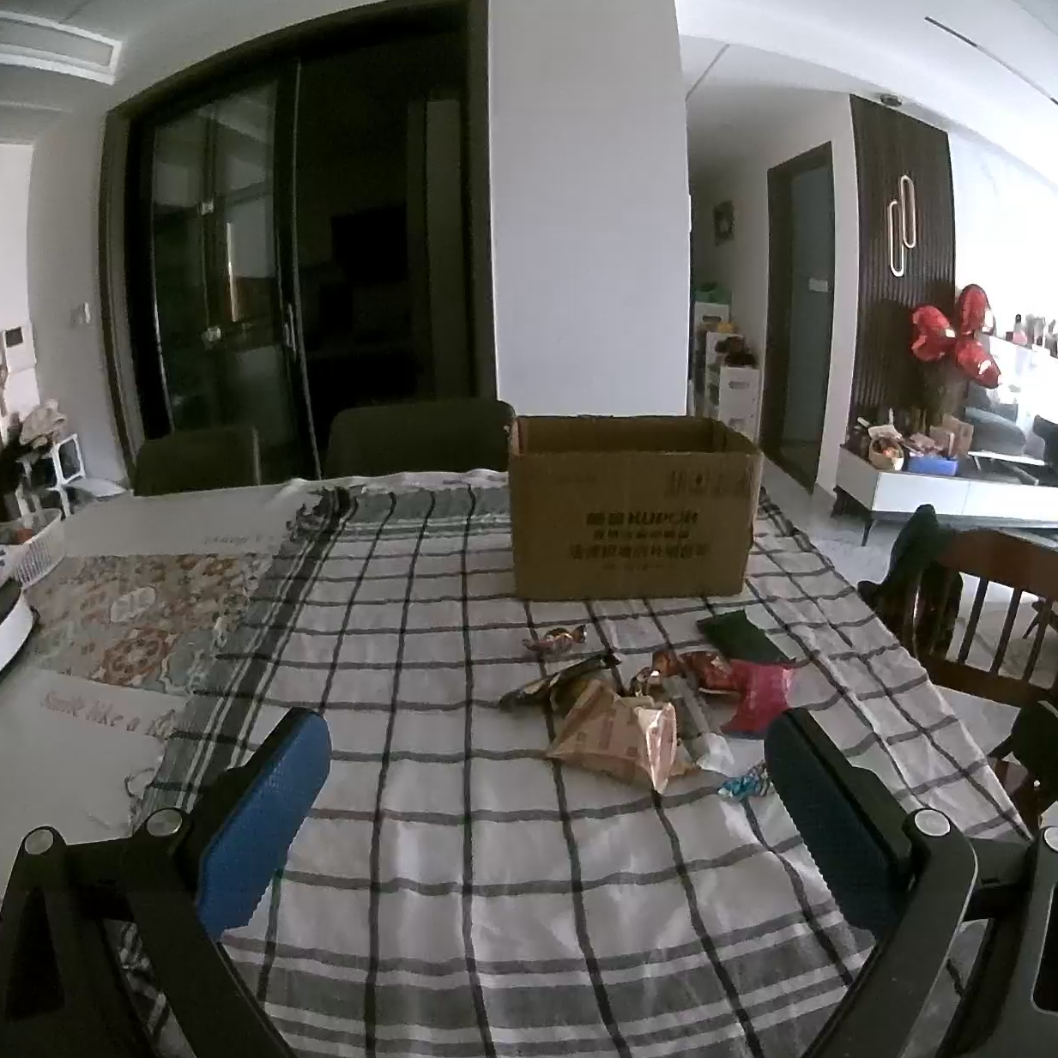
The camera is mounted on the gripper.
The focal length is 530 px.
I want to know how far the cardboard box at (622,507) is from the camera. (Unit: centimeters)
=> 46.0 centimeters.
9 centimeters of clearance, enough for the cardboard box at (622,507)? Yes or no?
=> No.
